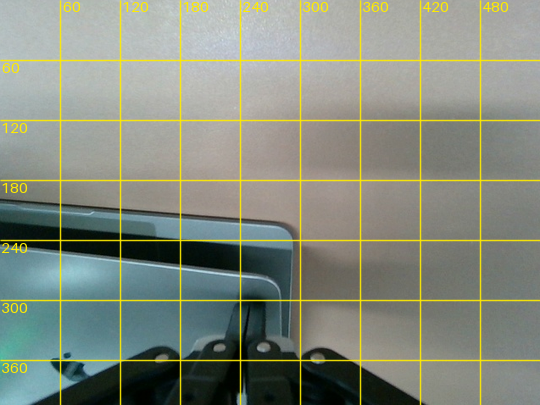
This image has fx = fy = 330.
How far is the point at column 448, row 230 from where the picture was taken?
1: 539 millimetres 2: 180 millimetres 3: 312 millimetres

2

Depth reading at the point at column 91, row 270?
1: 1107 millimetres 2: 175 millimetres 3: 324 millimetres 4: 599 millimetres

2

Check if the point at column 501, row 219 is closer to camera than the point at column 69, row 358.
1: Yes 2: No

1

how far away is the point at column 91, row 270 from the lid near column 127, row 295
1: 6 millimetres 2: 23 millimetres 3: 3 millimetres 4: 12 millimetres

2

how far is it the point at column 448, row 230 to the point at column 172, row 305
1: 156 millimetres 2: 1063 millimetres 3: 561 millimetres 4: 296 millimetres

1

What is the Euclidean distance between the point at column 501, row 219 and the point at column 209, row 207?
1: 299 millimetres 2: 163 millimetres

2

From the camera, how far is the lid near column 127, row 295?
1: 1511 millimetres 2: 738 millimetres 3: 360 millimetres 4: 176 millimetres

4

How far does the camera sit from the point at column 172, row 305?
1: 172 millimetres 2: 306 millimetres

1

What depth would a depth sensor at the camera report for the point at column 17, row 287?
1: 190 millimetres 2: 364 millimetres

1

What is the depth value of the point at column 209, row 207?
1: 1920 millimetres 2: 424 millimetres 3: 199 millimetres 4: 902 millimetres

3

